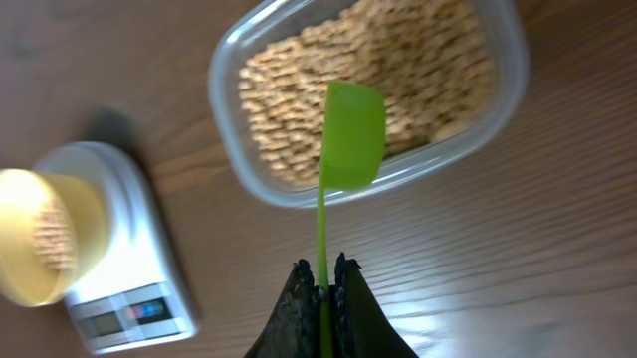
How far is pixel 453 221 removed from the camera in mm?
222

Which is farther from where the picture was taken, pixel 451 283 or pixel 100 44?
pixel 100 44

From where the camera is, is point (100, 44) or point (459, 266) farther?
point (100, 44)

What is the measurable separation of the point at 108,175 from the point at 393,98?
10.39 inches

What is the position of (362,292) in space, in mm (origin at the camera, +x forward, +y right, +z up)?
(70, 10, -25)

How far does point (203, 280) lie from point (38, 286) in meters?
0.147

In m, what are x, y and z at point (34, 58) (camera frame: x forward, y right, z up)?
(0.376, -0.330, 0.140)

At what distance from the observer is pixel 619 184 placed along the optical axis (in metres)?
0.185

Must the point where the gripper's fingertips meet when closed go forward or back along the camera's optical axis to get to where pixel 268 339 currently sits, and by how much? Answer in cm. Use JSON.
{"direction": "back", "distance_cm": 3.3}

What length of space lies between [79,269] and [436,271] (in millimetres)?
284

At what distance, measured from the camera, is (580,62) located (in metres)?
0.187

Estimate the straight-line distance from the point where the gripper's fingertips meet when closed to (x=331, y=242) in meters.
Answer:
0.164

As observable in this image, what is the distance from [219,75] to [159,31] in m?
0.159

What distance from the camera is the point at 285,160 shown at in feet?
0.677

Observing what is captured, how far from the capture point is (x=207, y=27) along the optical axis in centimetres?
28.5

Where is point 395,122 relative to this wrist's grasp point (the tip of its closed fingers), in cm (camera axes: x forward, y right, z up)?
(9.0, 4.6, 6.6)

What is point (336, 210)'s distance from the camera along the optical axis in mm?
254

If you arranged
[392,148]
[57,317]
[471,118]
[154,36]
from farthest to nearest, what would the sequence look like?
[57,317], [154,36], [392,148], [471,118]

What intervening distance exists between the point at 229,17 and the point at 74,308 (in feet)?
1.168

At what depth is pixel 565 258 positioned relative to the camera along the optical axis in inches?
7.83

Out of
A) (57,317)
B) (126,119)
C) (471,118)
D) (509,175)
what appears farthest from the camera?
(57,317)

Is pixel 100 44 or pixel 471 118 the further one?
pixel 100 44

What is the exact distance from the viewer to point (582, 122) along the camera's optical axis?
190 mm

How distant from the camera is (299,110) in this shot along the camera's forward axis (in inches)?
8.30

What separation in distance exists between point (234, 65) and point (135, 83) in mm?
178

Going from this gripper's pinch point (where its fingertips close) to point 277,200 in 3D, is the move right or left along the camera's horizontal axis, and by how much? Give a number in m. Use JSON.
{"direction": "left", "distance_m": 0.022}

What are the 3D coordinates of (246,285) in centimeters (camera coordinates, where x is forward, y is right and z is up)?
(29.2, -6.3, -9.9)
